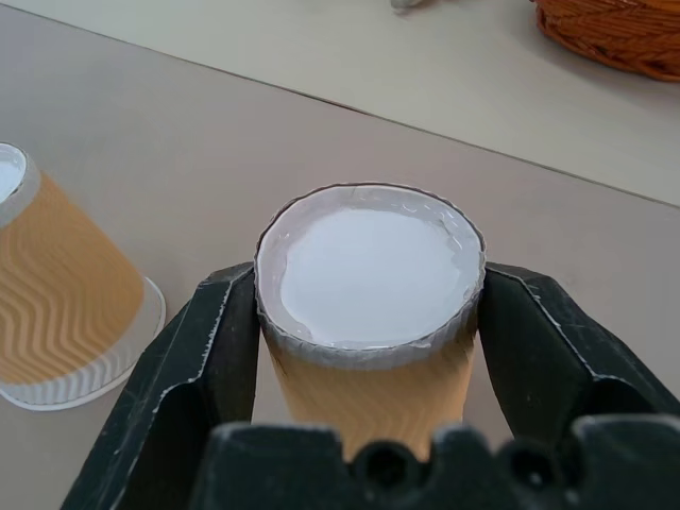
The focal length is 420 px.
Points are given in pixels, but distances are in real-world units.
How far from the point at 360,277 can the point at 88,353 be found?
0.131 metres

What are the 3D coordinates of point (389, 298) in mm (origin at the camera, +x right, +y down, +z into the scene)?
(11, 10, 88)

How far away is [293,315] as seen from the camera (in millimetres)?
87

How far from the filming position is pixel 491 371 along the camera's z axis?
9.3 cm

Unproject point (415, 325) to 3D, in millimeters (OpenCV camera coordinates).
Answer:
(16, 14, 81)

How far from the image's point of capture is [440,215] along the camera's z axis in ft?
0.343

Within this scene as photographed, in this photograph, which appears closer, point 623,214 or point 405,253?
point 405,253

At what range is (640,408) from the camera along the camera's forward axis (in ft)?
0.193

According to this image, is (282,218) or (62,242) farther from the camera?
(62,242)

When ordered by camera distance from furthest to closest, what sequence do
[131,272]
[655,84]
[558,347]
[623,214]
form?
[655,84], [623,214], [131,272], [558,347]

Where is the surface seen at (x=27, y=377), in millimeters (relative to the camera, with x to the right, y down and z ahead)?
(-118, 49, 161)

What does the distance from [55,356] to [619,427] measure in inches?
7.00

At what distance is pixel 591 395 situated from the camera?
60 mm

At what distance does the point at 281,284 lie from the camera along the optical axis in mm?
93

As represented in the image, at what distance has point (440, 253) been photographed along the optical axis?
95mm

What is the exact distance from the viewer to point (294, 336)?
0.083 m

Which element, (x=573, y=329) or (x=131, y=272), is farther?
(x=131, y=272)

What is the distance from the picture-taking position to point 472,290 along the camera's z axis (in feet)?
0.283

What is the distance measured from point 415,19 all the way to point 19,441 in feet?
1.420

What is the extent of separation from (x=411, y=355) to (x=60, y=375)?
15.2 cm

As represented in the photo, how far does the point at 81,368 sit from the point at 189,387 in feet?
0.451

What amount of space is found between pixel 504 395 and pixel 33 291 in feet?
0.484

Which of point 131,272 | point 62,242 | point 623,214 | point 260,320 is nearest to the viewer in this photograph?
point 260,320
